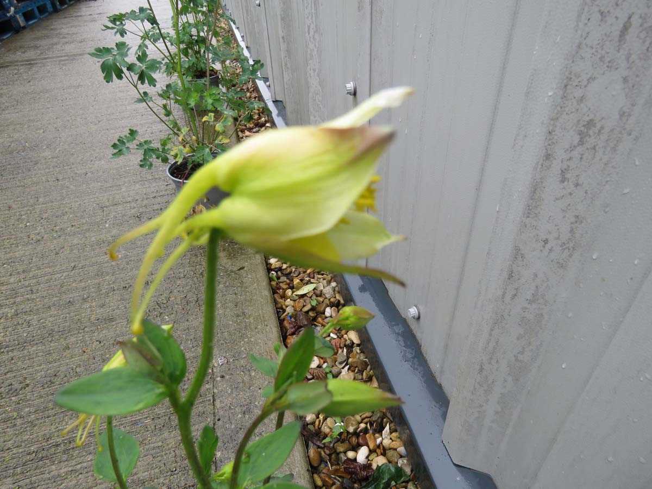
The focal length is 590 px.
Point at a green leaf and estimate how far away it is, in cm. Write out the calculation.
Position in the image: (111, 392)
Endpoints: (55, 397), (165, 390)
Apparent size = √((165 − 55)² + (397 − 390)²) = 110 px
True size ≈ 2.8 cm
Depth = focal length × true size ÷ apparent size = 590 × 2.8 ÷ 110 = 15.0 cm
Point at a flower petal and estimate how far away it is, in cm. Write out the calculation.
Position in the image: (296, 183)
Endpoints: (188, 221), (390, 139)
Apparent size = √((390 − 188)² + (221 − 139)²) = 218 px
True size ≈ 4.2 cm
Depth = focal length × true size ÷ apparent size = 590 × 4.2 ÷ 218 = 11.4 cm
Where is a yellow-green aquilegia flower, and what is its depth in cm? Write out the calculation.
Position in the image: (283, 199)
Endpoints: (111, 257), (411, 92)
Apparent size = √((411 − 111)² + (257 − 92)²) = 342 px
True size ≈ 6.8 cm
Depth = focal length × true size ÷ apparent size = 590 × 6.8 ÷ 342 = 11.7 cm
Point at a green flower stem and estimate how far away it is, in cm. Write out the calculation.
Position in the image: (206, 319)
Endpoints: (191, 408), (217, 230)
Apparent size = √((217 − 191)² + (408 − 230)²) = 180 px
True size ≈ 4.0 cm
Depth = focal length × true size ÷ apparent size = 590 × 4.0 ÷ 180 = 13.1 cm
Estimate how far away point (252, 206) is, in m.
0.12
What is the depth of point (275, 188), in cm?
11.5
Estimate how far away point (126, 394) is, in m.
0.15
